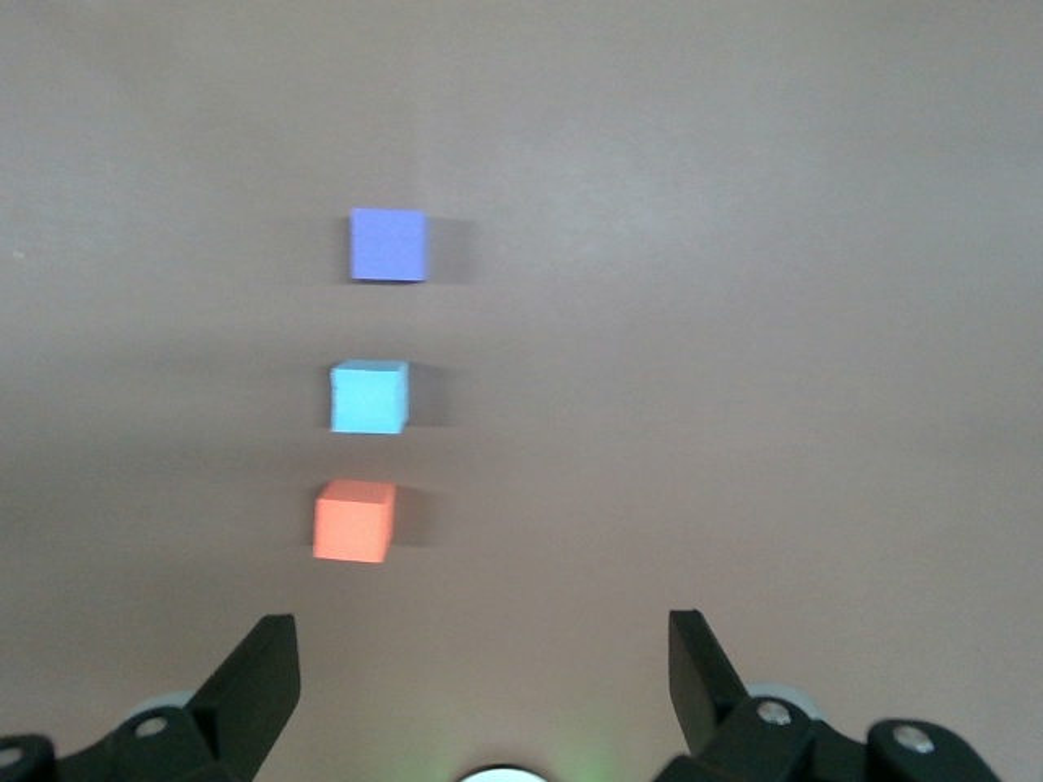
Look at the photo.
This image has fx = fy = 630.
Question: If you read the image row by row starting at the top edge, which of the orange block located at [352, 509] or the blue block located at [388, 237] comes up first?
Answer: The blue block.

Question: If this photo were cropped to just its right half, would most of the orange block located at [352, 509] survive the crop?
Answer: No.

